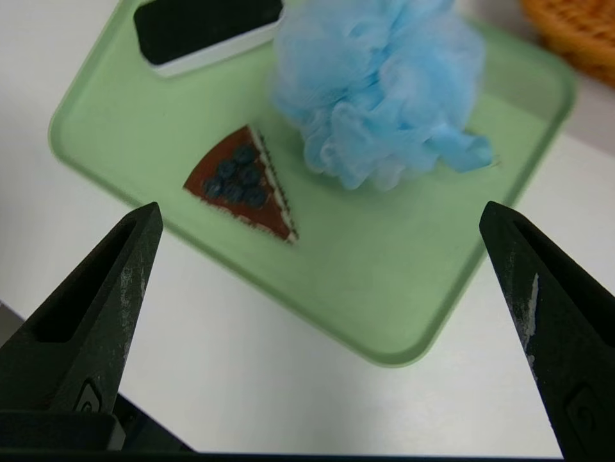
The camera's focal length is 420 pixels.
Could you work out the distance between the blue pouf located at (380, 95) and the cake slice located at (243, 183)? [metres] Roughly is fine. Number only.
0.11

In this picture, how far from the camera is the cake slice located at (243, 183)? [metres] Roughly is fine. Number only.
0.30

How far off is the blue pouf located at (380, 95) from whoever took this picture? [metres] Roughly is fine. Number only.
0.25

